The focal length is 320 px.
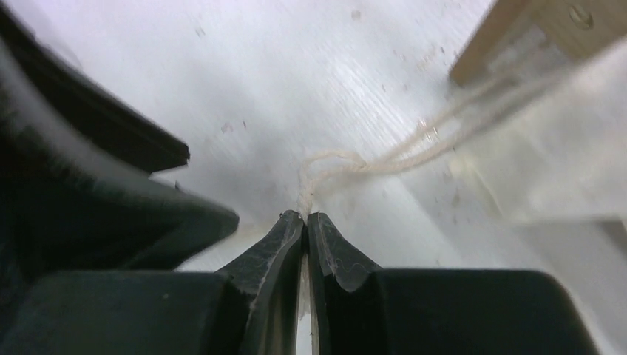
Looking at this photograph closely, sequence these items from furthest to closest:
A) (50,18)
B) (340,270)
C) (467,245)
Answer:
(50,18) > (467,245) > (340,270)

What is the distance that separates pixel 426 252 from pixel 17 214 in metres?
0.22

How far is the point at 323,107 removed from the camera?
0.24 meters

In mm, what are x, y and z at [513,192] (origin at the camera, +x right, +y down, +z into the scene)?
(76, 6, 119)

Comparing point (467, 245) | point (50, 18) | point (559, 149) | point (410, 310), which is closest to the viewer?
point (410, 310)

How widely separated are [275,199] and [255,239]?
35 millimetres

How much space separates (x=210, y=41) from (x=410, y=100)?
16.6cm

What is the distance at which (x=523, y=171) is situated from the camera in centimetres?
11.6

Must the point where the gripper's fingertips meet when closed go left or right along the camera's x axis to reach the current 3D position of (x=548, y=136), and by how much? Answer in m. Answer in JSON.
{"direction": "right", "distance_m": 0.085}

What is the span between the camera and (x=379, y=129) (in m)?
0.23

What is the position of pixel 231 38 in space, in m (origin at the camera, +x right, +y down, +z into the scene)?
(-0.064, -0.111, 0.256)

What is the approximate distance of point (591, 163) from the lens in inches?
4.04

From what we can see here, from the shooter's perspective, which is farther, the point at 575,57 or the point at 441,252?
the point at 441,252

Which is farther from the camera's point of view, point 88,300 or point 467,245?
point 467,245

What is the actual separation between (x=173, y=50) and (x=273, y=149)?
122 mm

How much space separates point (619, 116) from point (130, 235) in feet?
0.52

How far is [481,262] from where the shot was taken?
0.22 metres

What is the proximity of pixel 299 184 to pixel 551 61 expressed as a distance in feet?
0.62

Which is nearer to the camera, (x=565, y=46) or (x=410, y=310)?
(x=410, y=310)

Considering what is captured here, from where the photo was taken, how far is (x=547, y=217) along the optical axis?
114 mm

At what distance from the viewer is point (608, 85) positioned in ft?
0.32

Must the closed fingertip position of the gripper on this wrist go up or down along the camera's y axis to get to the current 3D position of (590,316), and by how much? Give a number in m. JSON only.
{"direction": "down", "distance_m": 0.071}

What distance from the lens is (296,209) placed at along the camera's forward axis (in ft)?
0.80

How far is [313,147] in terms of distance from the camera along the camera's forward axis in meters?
0.24

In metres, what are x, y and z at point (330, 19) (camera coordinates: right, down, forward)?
(0.014, -0.119, 0.240)

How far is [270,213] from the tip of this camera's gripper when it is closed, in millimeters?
102

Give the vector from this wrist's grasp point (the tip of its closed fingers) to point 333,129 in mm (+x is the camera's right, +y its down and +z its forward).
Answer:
(20, -54, 89)
